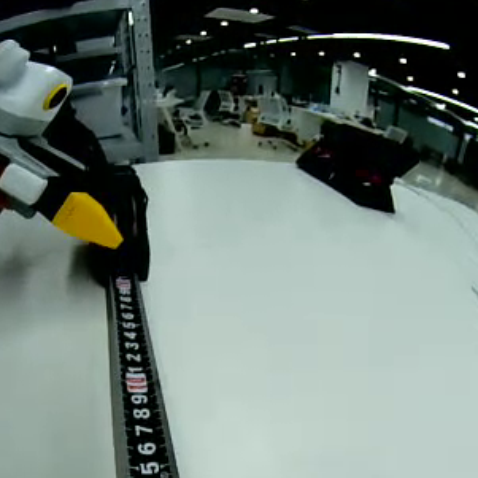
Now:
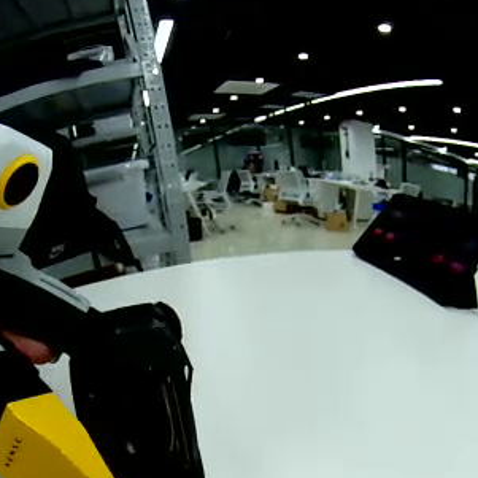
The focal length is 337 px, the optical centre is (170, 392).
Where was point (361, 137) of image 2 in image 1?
[354, 77]
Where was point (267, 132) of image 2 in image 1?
[256, 58]
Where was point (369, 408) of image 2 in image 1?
[265, 241]
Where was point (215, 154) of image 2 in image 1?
[197, 74]
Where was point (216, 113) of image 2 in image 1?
[204, 36]
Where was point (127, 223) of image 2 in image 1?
[103, 132]
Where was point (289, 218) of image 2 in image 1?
[266, 141]
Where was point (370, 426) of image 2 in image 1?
[264, 248]
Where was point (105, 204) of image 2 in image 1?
[83, 115]
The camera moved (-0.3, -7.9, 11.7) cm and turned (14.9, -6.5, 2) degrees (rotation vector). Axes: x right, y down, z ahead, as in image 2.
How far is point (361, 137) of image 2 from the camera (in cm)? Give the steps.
In image 1: (354, 77)
Lens distortion: too large to triangulate
Depth ≈ 314.4 cm
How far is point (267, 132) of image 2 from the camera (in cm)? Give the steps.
In image 1: (256, 58)
Lens distortion: too large to triangulate
Depth ≈ 430.8 cm
